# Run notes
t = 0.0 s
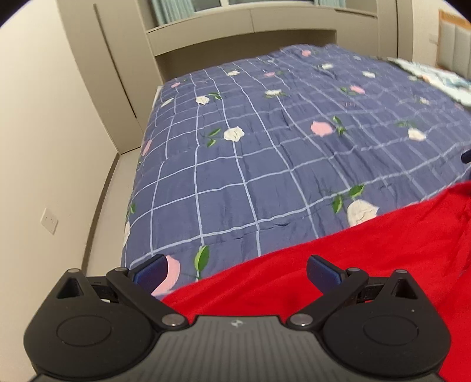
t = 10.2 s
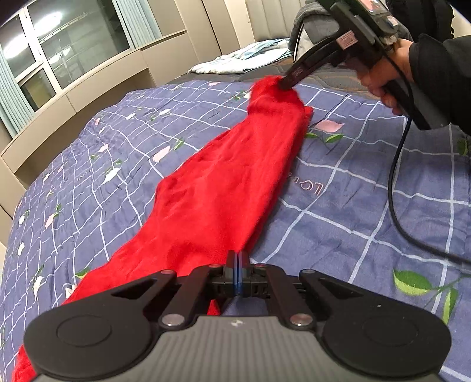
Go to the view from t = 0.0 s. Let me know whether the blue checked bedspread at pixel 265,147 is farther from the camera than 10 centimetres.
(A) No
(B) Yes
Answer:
B
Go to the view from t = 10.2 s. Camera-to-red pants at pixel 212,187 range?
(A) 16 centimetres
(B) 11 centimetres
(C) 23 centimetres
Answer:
C
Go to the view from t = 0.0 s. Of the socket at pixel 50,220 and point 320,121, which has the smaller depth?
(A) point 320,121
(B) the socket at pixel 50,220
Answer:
A
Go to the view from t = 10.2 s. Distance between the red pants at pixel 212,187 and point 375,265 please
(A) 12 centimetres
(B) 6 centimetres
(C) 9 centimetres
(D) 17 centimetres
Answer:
D
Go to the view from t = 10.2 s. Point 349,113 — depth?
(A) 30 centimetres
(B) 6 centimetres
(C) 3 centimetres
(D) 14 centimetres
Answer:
A
